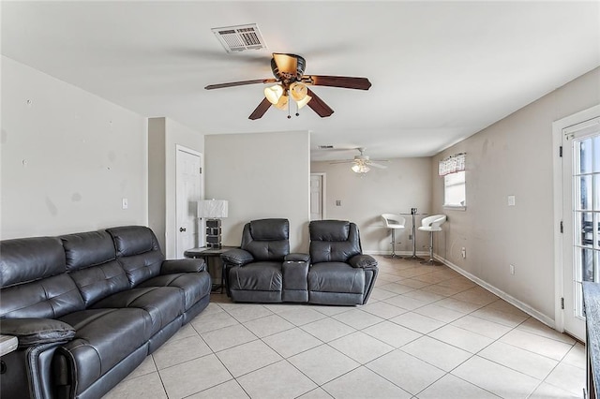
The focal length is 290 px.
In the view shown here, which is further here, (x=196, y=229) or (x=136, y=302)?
(x=196, y=229)

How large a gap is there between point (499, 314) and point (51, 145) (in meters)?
4.97

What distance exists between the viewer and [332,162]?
24.7 ft

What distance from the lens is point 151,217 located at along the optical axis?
389 cm

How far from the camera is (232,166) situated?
188 inches

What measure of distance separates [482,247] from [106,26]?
521 cm

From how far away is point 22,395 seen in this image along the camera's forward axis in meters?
1.60

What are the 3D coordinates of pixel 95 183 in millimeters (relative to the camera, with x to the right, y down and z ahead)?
(-2197, -176, 3088)

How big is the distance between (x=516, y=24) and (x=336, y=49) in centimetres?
115

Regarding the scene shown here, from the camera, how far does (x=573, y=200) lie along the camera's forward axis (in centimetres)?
272

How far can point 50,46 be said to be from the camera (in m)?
2.08

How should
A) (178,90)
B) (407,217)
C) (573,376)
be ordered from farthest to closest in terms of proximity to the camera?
(407,217)
(178,90)
(573,376)

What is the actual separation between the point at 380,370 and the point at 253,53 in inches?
104

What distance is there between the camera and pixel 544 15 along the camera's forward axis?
175cm

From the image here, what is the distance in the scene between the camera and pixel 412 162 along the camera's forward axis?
719cm

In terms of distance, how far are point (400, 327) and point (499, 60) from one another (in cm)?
262

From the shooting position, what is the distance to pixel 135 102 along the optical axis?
3275mm

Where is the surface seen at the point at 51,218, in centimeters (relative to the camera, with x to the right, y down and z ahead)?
(-225, 17, 260)

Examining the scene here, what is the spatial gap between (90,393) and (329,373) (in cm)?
158

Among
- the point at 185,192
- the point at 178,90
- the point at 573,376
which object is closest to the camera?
the point at 573,376

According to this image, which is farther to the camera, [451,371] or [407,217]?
[407,217]

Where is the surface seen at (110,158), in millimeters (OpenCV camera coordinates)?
(-2169, -466, 3289)
